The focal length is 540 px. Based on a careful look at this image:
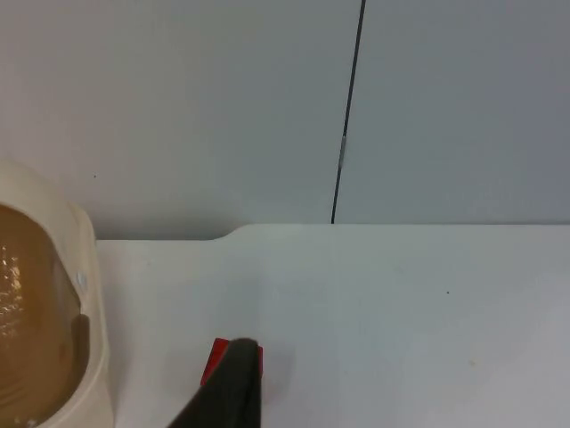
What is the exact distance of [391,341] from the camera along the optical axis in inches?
23.72

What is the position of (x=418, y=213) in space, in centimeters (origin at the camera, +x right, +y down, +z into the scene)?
(17.9, -2.1, 72.5)

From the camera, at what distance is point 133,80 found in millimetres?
559

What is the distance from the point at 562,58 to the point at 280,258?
1.243 feet

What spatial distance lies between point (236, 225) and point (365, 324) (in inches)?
8.70

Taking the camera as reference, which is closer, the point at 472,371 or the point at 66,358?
the point at 66,358

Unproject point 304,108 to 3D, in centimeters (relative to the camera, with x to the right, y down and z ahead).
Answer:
(2.2, -13.2, 58.9)

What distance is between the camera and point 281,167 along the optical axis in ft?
2.141

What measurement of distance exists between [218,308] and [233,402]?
21.60 inches

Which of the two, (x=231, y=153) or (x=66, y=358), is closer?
(x=66, y=358)

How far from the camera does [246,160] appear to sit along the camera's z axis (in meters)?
0.642

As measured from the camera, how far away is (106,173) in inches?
25.54

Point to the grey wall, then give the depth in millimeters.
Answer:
[268, 107], 588 millimeters

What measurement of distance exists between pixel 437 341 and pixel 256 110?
1.064ft

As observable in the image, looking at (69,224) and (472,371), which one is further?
(472,371)

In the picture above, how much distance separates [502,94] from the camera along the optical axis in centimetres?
59.1

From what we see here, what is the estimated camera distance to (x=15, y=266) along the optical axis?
39.3cm

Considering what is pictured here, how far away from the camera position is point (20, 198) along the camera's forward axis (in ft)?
1.357
